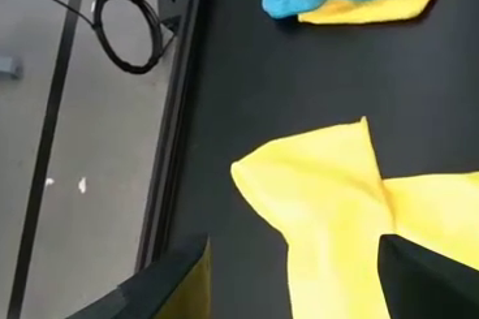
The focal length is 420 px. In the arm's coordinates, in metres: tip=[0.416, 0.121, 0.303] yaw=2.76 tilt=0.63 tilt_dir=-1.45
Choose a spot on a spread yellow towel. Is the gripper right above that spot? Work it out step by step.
Spread yellow towel: at (359, 249)
Spot straight below the gripper: (380, 267)
Offset right in the picture ≈ -0.013 m
Offset up in the picture ≈ 0.015 m
Picture right, in the arm's axes = (cos(yaw), sin(yaw)) = (cos(2.76), sin(2.76)) = (-0.928, 0.372)
Picture up, in the arm's axes = (-sin(yaw), cos(yaw)) = (-0.372, -0.928)
Move = offset right · picture right + offset up · picture up = -0.013 · (-0.928, 0.372) + 0.015 · (-0.372, -0.928) = (0.006, -0.019) m
Goal = tip + move = (0.416, 0.121) + (0.006, -0.019) = (0.422, 0.102) m
Distance to move = √(0.006² + (-0.019)²) = 0.01992 m
Lined up (within 0.02 m)? 0.01992 < 0.02, so yes
